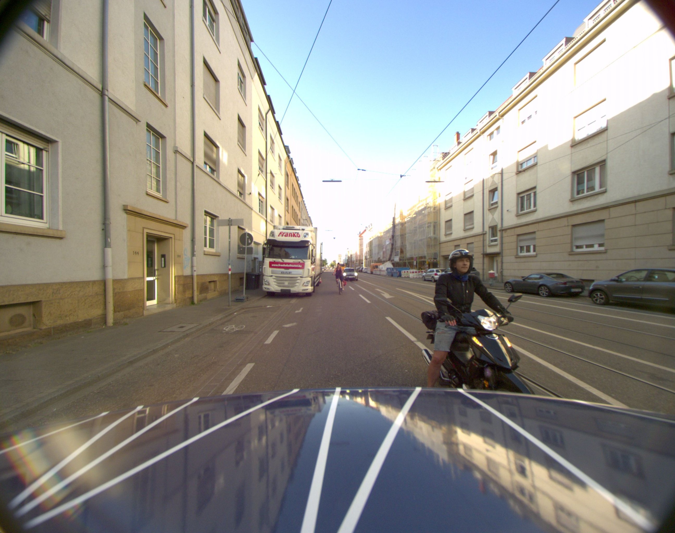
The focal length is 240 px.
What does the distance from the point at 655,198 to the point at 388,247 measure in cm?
3984

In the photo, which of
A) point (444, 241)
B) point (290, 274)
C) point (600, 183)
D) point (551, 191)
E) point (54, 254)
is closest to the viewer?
point (54, 254)

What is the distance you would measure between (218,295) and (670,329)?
50.2 feet

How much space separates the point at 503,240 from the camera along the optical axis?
783 inches

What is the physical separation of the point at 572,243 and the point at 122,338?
21276 millimetres

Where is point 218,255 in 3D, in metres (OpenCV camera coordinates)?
(-5.68, -0.63, 11.17)

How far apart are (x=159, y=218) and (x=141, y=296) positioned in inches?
97.2

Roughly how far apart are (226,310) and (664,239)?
18568mm

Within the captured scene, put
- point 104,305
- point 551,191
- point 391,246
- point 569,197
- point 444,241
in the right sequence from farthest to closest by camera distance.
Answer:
point 391,246 > point 444,241 > point 551,191 > point 569,197 > point 104,305

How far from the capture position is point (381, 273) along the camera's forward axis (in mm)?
46085

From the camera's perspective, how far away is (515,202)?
61.4 feet

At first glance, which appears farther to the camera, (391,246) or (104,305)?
(391,246)

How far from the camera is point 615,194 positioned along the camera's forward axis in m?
12.2

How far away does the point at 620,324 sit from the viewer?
6699mm

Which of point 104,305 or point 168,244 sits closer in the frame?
point 104,305

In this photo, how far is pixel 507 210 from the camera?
1951 cm

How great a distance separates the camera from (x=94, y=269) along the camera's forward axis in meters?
5.34

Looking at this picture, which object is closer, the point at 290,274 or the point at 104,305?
the point at 104,305

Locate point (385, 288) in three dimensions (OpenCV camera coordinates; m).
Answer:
(3.49, 1.44, 17.67)

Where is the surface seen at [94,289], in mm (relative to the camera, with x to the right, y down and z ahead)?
(-5461, 445, 5303)

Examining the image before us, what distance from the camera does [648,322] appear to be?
715cm

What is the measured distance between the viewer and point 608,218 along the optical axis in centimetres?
1246

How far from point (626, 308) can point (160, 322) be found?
1666cm
